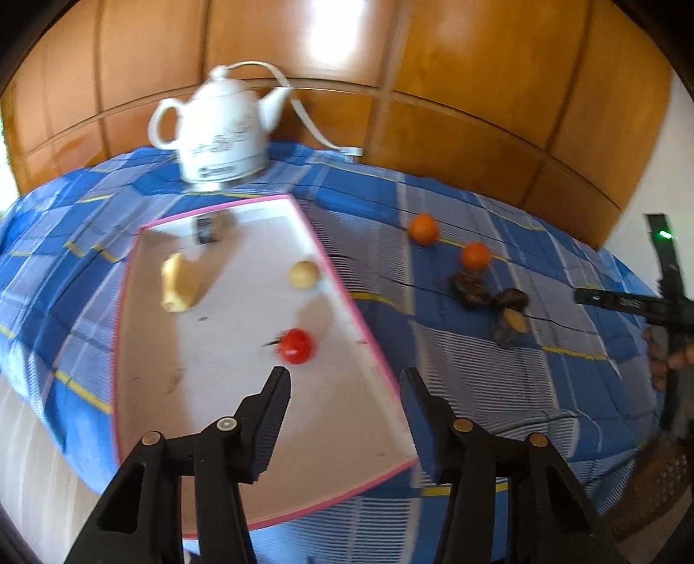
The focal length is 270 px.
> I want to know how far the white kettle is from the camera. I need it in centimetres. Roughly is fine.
28
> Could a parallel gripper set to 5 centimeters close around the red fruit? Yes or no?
Yes
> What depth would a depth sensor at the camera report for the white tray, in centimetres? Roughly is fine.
17
